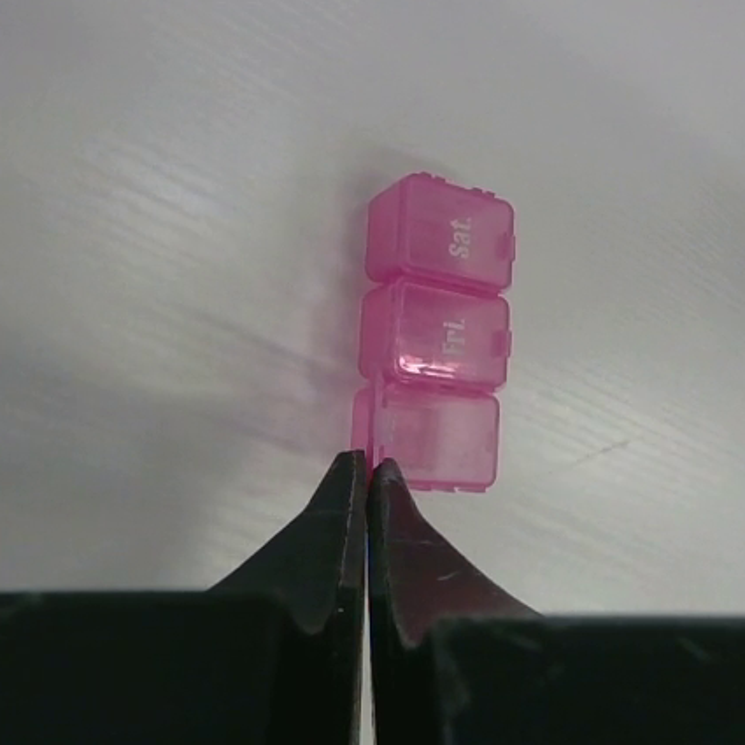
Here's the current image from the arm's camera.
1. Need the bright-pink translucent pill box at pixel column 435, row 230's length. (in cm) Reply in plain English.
I'd put the bright-pink translucent pill box at pixel column 435, row 230 at 4.4 centimetres.
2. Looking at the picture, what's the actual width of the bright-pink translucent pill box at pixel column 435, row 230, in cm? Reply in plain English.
About 2.9 centimetres.
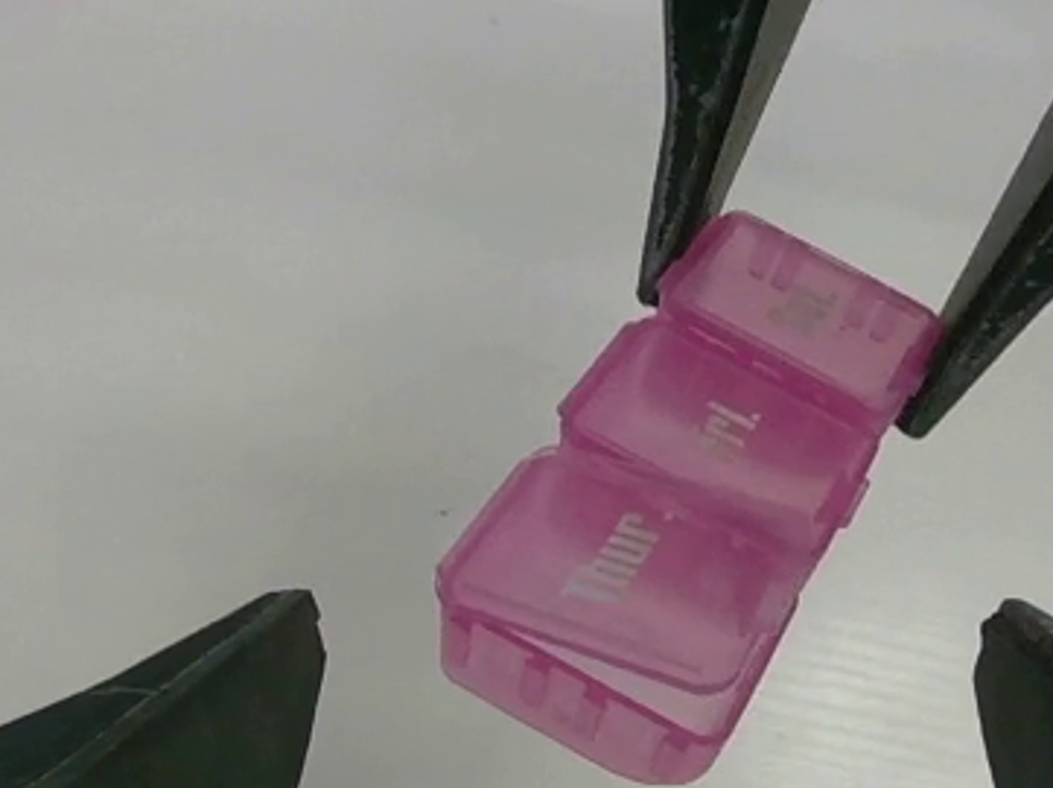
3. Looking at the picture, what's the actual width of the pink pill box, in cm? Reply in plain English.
About 3.7 centimetres.
